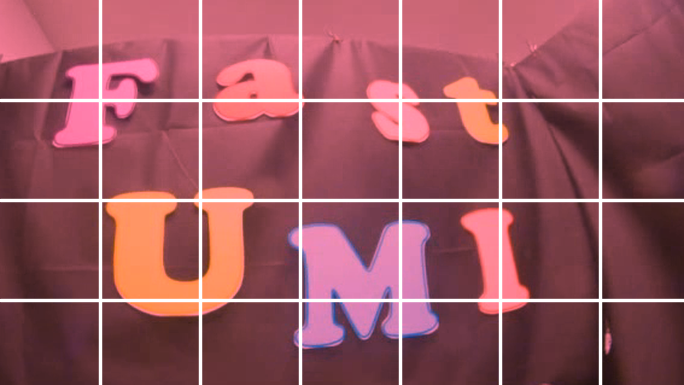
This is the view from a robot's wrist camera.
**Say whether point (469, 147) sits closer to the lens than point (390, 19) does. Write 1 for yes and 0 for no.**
1

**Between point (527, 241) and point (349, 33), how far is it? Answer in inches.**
They're about 87.3 inches apart.

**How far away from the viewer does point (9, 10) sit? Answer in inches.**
Somewhere near 60.5 inches.

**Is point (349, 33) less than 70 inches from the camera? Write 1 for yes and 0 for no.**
0

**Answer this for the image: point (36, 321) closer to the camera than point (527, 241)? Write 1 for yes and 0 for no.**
1

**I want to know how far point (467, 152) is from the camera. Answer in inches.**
The camera is 46.5 inches from point (467, 152).

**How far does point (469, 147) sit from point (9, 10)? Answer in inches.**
Close to 106.3 inches.

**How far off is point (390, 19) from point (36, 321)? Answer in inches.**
Approximately 112.5 inches.

